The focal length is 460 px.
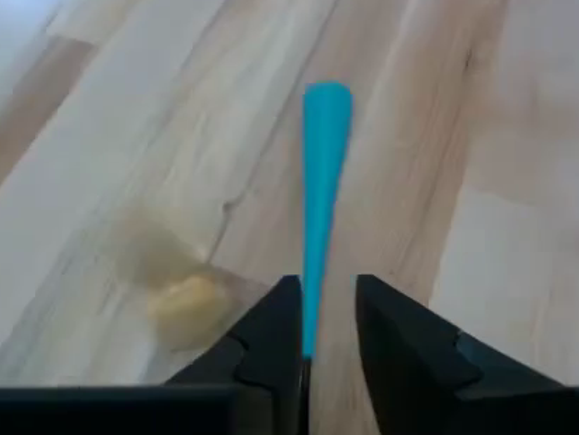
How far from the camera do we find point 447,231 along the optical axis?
6.27 inches

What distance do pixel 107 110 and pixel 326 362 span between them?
14.2 centimetres

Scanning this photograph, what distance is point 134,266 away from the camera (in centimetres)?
16.4

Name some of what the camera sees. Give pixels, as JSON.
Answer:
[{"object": "handle", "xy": [312, 317]}]

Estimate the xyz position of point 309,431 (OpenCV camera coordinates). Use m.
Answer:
(0.006, 0.063, 0.134)

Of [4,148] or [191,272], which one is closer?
[191,272]

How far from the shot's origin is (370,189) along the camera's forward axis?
16.9 cm

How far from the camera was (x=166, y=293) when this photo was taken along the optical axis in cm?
15.8

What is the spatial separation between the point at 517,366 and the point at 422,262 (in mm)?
92

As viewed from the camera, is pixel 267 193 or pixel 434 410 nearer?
pixel 434 410

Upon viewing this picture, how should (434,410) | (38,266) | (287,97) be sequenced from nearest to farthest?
(434,410)
(38,266)
(287,97)

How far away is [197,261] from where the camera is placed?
163mm

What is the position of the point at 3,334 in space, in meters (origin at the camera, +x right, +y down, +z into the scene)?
(-0.100, 0.041, 0.157)

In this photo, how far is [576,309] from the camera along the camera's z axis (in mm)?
143

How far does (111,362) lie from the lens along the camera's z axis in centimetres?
14.9

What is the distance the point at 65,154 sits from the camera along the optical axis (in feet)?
0.626

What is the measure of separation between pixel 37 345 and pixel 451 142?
0.547 feet

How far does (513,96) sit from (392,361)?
148 mm
